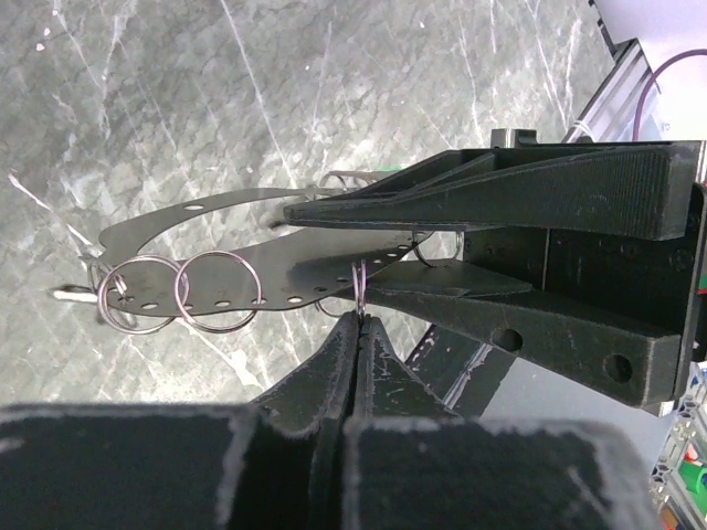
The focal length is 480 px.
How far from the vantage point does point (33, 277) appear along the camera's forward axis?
0.30 meters

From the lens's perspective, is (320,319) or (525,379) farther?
(525,379)

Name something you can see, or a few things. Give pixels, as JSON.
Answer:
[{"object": "thin wire ring", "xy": [358, 286]}, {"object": "keyring", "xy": [218, 292]}]

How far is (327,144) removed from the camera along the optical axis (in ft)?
1.32

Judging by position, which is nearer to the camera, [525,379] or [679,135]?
[525,379]

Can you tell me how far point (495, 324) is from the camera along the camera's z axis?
148 millimetres

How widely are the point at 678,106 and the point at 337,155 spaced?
0.56 metres

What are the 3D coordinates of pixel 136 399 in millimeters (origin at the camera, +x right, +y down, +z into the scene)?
(-149, 93, 336)

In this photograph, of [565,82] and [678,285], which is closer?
[678,285]

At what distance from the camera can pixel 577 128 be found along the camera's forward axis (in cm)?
57.6

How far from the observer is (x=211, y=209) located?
1.144 feet

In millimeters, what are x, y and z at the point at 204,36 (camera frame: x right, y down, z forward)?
(-106, -164, 350)

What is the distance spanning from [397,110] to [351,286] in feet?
1.02

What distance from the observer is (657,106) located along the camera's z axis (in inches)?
26.35

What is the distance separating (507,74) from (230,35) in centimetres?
30.2

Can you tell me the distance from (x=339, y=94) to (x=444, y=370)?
28.1 cm

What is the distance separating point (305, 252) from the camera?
0.18 metres

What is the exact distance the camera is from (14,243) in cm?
29.9
